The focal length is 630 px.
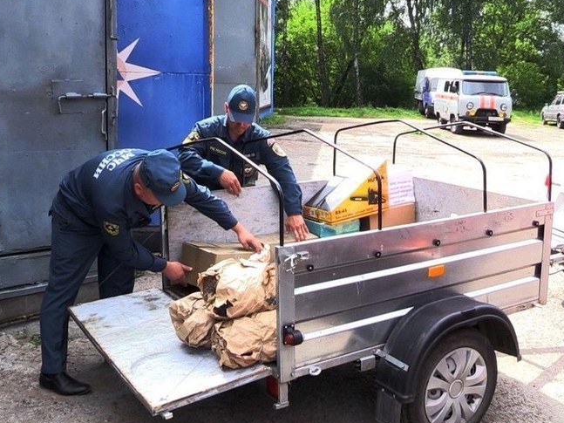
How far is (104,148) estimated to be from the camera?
5145mm

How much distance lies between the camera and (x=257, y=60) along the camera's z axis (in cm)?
777

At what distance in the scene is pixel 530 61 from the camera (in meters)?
42.0

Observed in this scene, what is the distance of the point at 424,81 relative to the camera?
30.7 metres

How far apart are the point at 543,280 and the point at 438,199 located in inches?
47.2

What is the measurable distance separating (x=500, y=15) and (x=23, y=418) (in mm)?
41458

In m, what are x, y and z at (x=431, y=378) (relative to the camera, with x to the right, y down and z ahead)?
(0.75, 0.83, 3.18)

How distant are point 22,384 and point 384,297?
2.41m

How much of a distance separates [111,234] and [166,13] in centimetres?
360

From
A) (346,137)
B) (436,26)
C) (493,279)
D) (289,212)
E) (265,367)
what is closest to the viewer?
(265,367)

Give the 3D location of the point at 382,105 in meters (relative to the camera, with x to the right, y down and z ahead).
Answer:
(6.31, -6.70, 40.11)

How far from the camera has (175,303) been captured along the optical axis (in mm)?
3218

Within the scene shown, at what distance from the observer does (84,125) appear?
4992 millimetres

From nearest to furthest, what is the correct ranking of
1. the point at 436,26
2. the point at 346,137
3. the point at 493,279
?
the point at 493,279 < the point at 346,137 < the point at 436,26

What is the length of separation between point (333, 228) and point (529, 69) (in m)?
41.0

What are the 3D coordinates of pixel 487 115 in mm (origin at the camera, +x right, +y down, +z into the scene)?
(7136, -3325, 22165)

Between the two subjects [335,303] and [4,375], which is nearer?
[335,303]

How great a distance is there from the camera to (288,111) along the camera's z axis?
3136 cm

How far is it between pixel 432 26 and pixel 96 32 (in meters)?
35.2

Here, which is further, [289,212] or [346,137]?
[346,137]

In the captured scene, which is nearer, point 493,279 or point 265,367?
point 265,367

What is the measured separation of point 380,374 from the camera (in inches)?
122

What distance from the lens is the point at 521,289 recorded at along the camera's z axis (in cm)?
376
